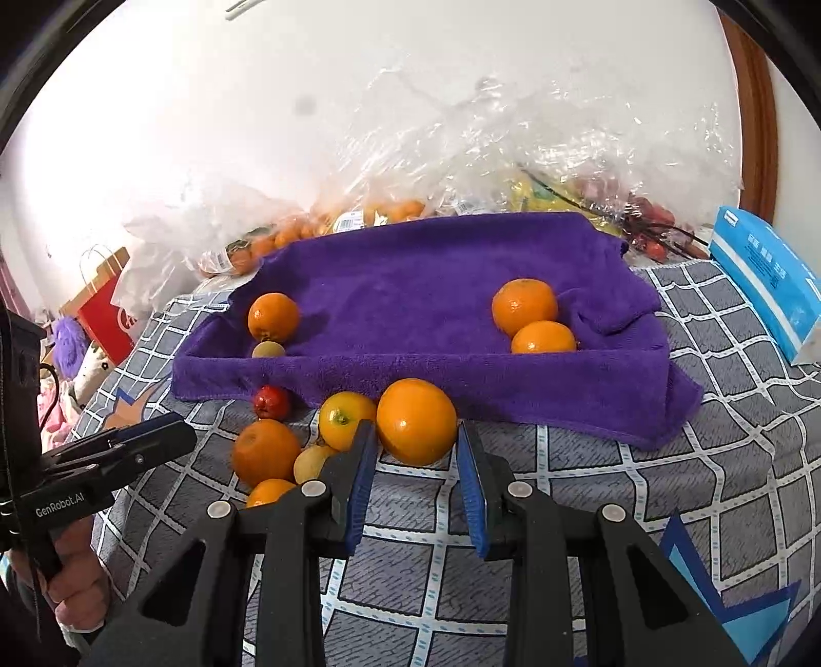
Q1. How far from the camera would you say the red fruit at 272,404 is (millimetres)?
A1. That's 174 millimetres.

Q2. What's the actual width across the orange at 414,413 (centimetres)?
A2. 3.1 centimetres, roughly.

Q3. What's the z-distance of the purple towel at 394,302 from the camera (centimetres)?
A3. That's 25.7 centimetres.

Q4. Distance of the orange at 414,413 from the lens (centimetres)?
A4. Estimated at 11.4 centimetres.

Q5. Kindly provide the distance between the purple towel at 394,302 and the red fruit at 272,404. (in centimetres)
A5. I'd say 12.9 centimetres.

